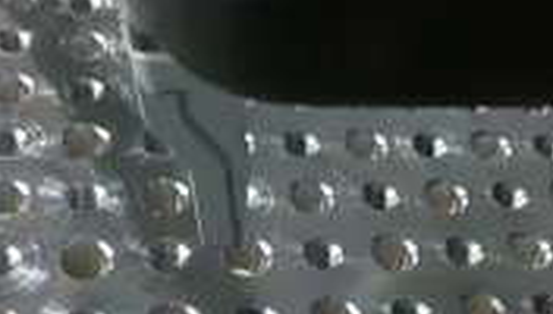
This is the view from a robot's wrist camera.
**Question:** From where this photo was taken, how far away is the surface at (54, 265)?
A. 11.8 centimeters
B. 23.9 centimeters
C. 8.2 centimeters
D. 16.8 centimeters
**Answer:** D

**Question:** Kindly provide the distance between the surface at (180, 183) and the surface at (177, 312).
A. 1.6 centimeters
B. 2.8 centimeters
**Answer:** B

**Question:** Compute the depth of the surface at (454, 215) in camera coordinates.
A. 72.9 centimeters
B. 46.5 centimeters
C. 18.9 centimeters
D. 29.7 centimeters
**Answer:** C

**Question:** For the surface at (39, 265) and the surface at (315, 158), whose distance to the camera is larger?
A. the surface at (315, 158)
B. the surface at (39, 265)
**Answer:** A

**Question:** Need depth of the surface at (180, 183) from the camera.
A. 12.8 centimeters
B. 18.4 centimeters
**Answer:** B

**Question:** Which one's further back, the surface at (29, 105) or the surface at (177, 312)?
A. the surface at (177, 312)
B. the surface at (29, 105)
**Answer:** B

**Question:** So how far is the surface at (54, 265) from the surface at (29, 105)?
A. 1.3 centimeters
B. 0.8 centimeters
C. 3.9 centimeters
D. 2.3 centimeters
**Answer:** C

